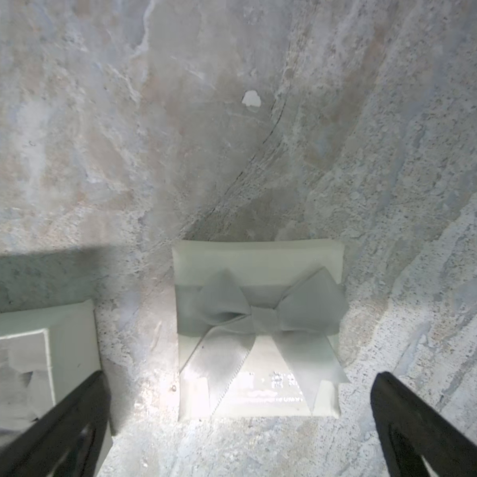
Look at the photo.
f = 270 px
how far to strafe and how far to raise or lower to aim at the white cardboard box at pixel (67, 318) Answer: Left by 73 mm, then up by 7 mm.
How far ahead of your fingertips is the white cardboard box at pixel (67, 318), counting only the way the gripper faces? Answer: About 25 mm.
